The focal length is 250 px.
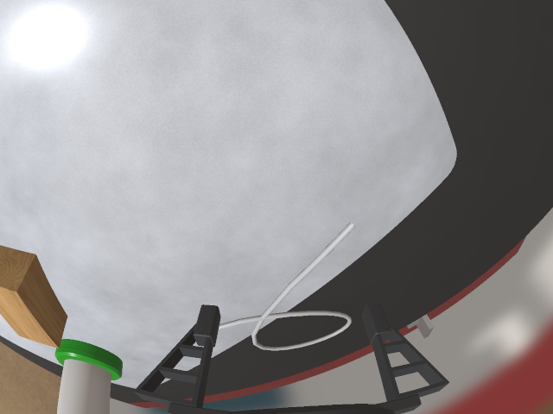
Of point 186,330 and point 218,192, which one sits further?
point 186,330

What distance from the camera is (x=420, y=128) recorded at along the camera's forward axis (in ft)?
0.419

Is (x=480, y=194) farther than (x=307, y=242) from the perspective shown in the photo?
Yes

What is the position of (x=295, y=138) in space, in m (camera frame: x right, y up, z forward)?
(0.009, 0.033, 0.116)

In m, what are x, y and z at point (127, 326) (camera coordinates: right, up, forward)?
(-0.135, -0.108, 0.177)

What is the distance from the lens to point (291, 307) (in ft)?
0.672

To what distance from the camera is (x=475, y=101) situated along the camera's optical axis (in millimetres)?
125

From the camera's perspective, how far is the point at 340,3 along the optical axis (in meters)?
0.081

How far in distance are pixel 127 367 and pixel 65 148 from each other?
29.6 centimetres

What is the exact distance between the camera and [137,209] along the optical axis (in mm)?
118

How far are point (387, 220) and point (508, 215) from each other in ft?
0.843

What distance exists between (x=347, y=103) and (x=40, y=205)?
0.596 ft

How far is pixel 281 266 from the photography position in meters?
0.168

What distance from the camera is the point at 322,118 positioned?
11.3cm

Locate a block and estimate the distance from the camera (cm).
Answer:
(29, 298), 10.0 cm

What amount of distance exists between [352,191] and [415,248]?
4.46 inches

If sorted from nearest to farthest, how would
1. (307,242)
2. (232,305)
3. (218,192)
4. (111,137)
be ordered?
(111,137), (218,192), (307,242), (232,305)

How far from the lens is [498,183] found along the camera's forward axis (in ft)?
0.616
